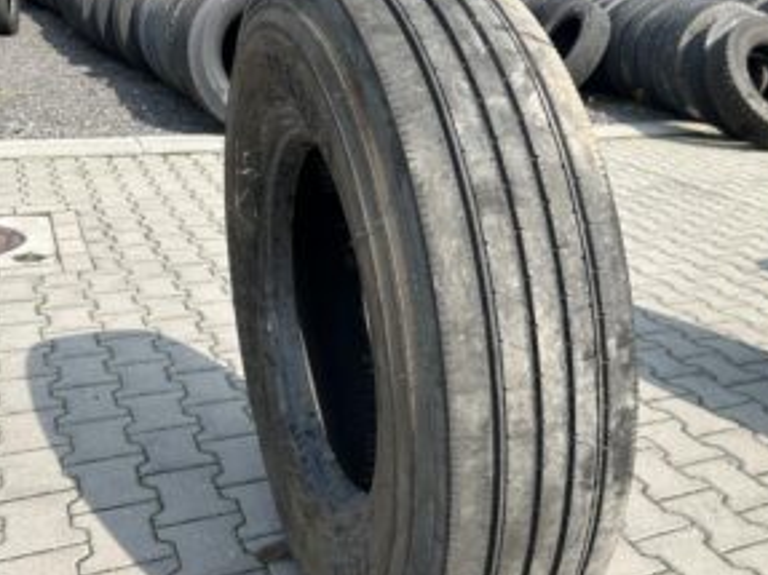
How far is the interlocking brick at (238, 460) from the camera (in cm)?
194.5
